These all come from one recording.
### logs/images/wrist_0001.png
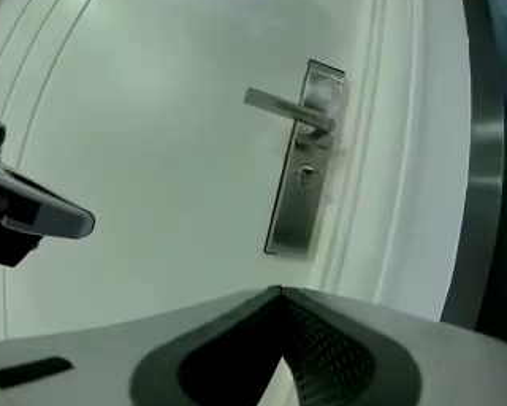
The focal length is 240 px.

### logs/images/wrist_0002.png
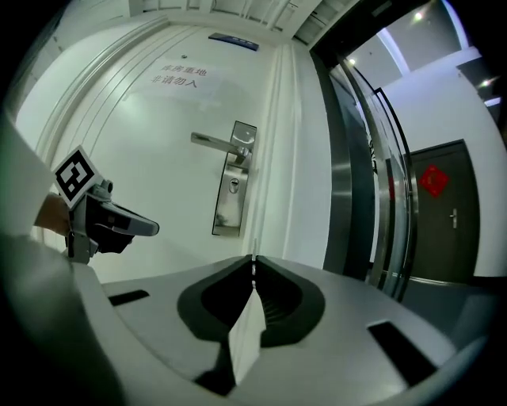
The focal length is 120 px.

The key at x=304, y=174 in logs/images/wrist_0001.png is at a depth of thirty-seven centimetres.
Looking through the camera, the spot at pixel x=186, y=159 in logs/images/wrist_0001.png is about thirty-six centimetres away.
